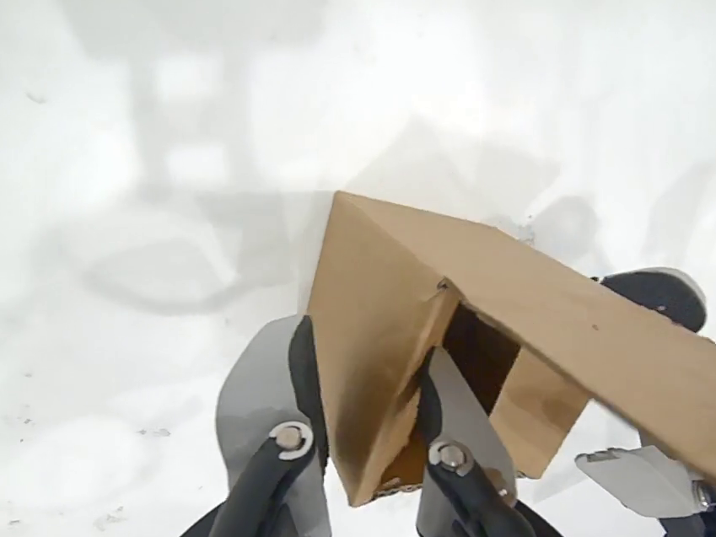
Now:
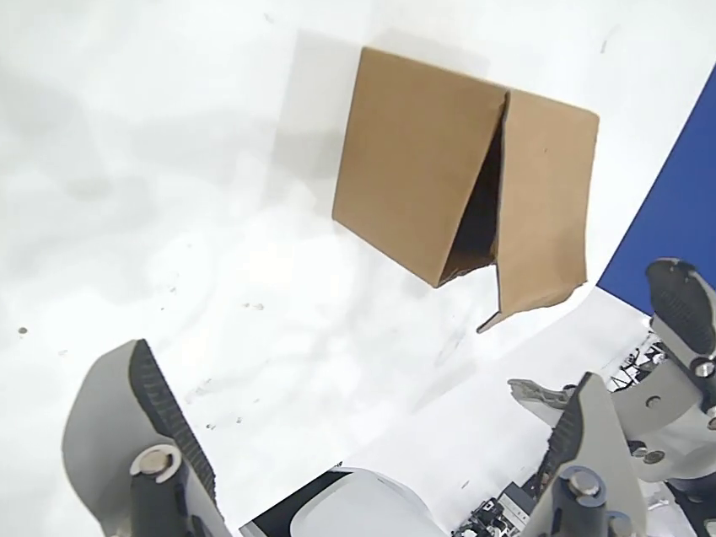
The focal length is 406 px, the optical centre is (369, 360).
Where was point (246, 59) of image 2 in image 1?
[19, 156]
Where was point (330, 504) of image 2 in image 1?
out of view
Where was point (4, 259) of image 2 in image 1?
out of view
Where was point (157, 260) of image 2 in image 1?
out of view
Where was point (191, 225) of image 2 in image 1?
[23, 354]
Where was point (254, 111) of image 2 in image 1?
[59, 216]
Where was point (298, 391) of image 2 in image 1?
hidden
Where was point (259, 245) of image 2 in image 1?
[133, 368]
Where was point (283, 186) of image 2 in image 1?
[144, 298]
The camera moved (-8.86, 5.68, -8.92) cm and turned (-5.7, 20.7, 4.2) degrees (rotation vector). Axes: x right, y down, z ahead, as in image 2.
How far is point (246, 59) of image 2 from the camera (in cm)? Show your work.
Same point in image 1: (19, 156)
Lens distortion: too large to triangulate
Depth by eye ≈ 14.9 cm
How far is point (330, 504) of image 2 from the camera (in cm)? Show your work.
Same point in image 1: out of view, so can't triangulate
Depth by eye ≈ 54.9 cm
